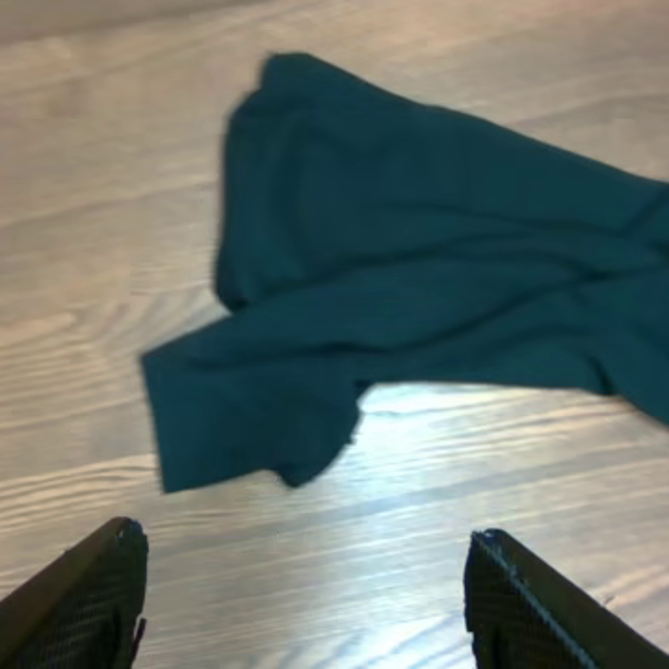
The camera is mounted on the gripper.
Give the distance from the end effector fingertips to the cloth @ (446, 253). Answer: 426 mm
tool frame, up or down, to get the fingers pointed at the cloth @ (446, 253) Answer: down
